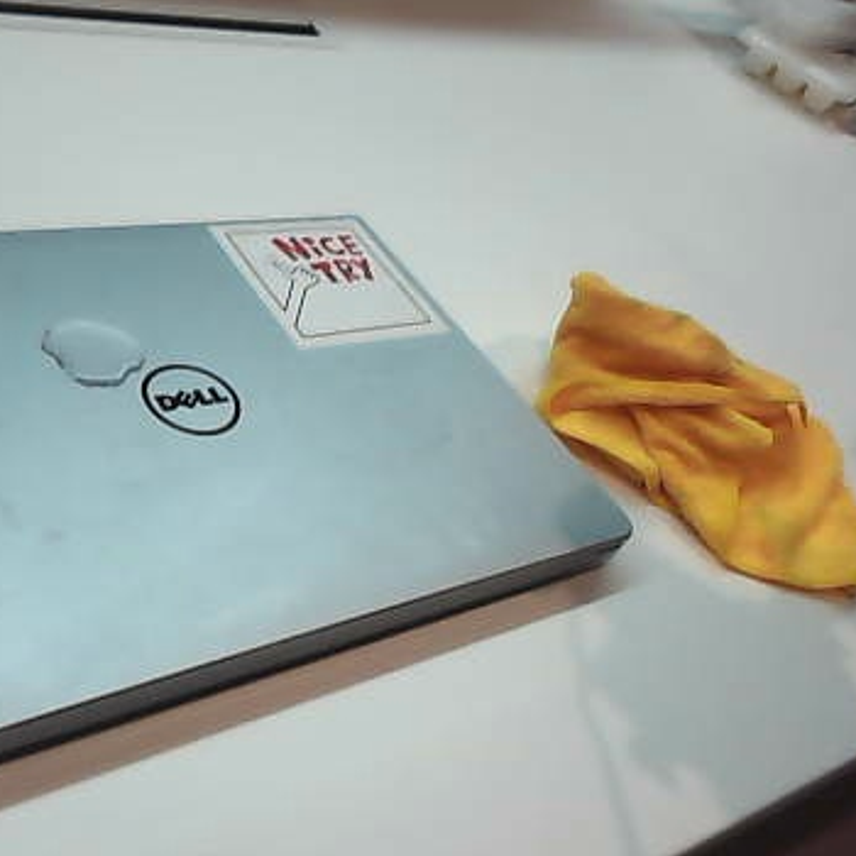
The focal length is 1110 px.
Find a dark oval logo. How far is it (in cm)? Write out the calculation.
Location: (191, 397)
Edges: (141, 390), (239, 409)
Apparent span = √((239 - 141)² + (409 - 390)²) = 100 px
True span ≈ 4.0 cm
Depth = focal length · true span / apparent span = 1110 · 4.0 / 100 = 44.4 cm
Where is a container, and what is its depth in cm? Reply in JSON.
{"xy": [847, 15], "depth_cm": 97.1}
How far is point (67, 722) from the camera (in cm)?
33.0
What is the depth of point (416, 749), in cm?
37.9
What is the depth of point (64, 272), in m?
0.468
